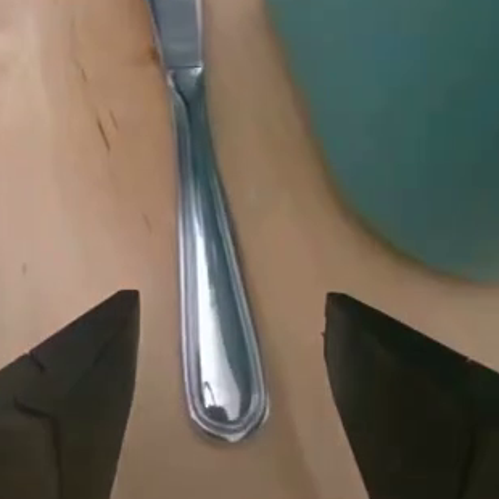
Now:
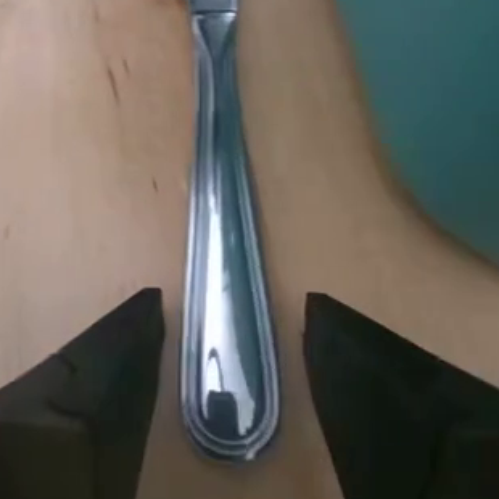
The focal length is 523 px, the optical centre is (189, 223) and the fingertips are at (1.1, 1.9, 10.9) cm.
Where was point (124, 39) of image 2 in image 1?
[108, 94]
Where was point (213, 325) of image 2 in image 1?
[206, 334]
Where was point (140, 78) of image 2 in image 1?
[126, 128]
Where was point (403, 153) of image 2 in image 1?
[355, 177]
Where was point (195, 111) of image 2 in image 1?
[175, 155]
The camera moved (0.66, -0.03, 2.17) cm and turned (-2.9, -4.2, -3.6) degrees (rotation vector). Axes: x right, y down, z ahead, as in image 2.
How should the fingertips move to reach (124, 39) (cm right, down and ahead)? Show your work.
Match in image 1: (108, 94)
Lens distortion: small
Without the rotation = (108, 94) rotated by (2.9, 4.2, 3.6) degrees = (155, 63)
Shift in x = 155 − 124 = 31 px
Pixels from centre = 155 − 189 = -34 px
Depth = (focal length × move right − pixels from centre × move ahead) / shift = (523 × 0.66 − (-34) × 2.17) / 31 = (345.18 − (-73.78)) / 31 = 418.96 / 31 = 13.5 cm
Right of the camera = (x − centre x) × depth / focal length = (124 − 189) × 13.5 / 523 = -1.7 cm
Down from the camera = (y − centre y) × depth / focal length = (39 − 223) × 13.5 / 523 = -4.7 cm
From the fingertips = (right, down, depth) − fingertips = (-1.7, -4.7, 13.5) − (1.1, 1.9, 10.9) = (-2.8, -6.6, 2.6) cm
Between the fingers? no
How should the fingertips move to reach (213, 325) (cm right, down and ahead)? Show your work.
Match in image 1: (206, 334)
Lens distortion: small
Without the rotation = (206, 334) rotated by (2.9, 4.2, 3.6) degrees = (238, 309)
Shift in x = 238 − 213 = 25 px
Pixels from centre = 238 − 189 = 49 px
Depth = (focal length × move right − pixels from centre × move ahead) / shift = (523 × 0.66 − 49 × 2.17) / 25 = (345.18 − 106.33) / 25 = 238.85 / 25 = 9.6 cm
Right of the camera = (x − centre x) × depth / focal length = (213 − 189) × 9.6 / 523 = 0.4 cm
Down from the camera = (y − centre y) × depth / focal length = (325 − 223) × 9.6 / 523 = 1.9 cm
From the fingertips = (right, down, depth) − fingertips = (0.4, 1.9, 9.6) − (1.1, 1.9, 10.9) = (-0.7, 0.0, -1.3) cm
Between the fingers? yes
